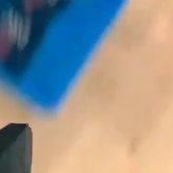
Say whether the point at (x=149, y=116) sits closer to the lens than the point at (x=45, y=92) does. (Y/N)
N.
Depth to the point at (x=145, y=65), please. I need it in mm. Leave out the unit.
315
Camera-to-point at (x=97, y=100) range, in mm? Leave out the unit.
296
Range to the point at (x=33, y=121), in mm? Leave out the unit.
277
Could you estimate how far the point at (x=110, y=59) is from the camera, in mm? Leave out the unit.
304
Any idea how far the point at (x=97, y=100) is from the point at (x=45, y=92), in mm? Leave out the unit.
70
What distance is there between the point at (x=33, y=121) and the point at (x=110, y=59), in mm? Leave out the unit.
86
